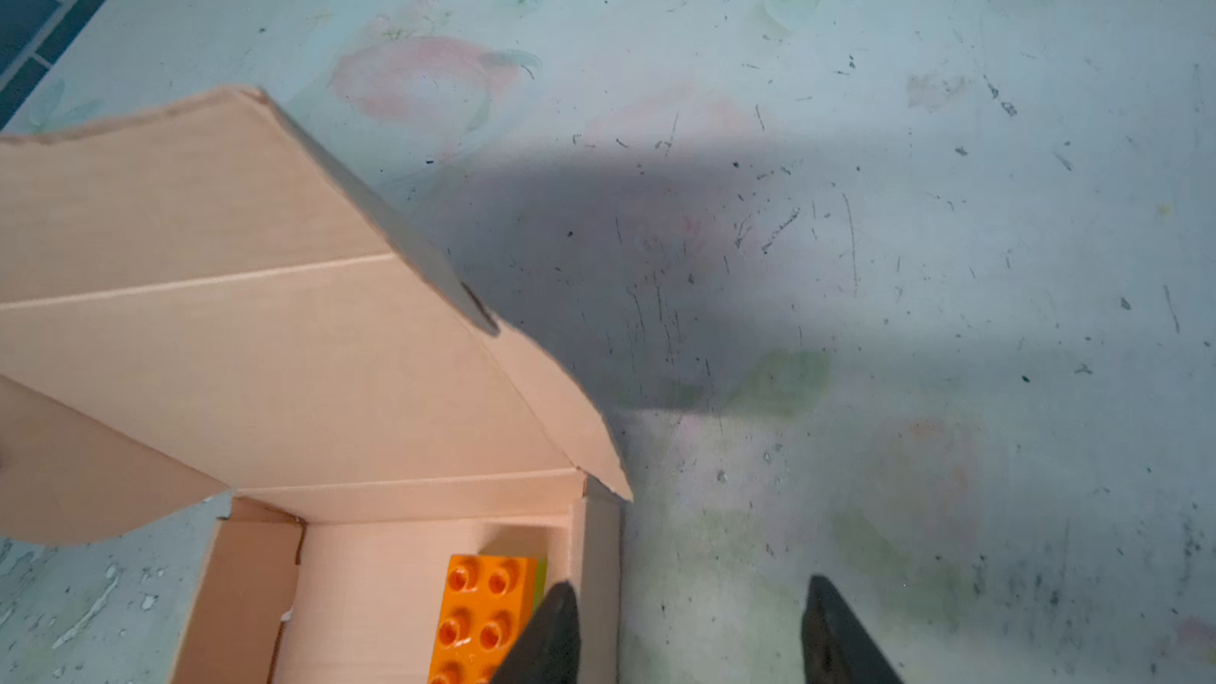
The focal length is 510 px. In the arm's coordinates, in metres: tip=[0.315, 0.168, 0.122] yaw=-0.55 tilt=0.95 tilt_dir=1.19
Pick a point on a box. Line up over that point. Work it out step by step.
Box: at (207, 327)
Where the gripper would land: (748, 597)
Offset right in the image ~ -0.110 m
Offset up in the image ~ 0.057 m
Image right, in the arm's axes = (cos(yaw), sin(yaw)) = (cos(-0.55), sin(-0.55)) = (0.853, -0.523)
Image up, in the arm's axes = (-sin(yaw), cos(yaw)) = (0.523, 0.853)
Move = offset right * image right + offset up * image up = -0.110 * (0.853, -0.523) + 0.057 * (0.523, 0.853) = (-0.064, 0.106) m
Goal = tip + move = (0.315, 0.168) + (-0.064, 0.106) = (0.251, 0.274) m
Length of the move = sqrt((-0.064)**2 + 0.106**2) = 0.124 m
Lined up to begin with (within 0.02 m)? 0.124 >= 0.02, so no
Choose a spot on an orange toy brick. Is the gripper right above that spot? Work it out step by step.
Orange toy brick: at (495, 586)
Where the gripper would land: (748, 597)
Offset right in the image ~ -0.091 m
Offset up in the image ~ 0.004 m
Image right, in the arm's axes = (cos(yaw), sin(yaw)) = (cos(-0.55), sin(-0.55)) = (0.853, -0.523)
Image up, in the arm's axes = (-sin(yaw), cos(yaw)) = (0.523, 0.853)
Move = offset right * image right + offset up * image up = -0.091 * (0.853, -0.523) + 0.004 * (0.523, 0.853) = (-0.076, 0.051) m
Goal = tip + move = (0.315, 0.168) + (-0.076, 0.051) = (0.239, 0.219) m
Length of the move = sqrt((-0.076)**2 + 0.051**2) = 0.092 m
Lined up (within 0.02 m)? 0.092 >= 0.02, so no
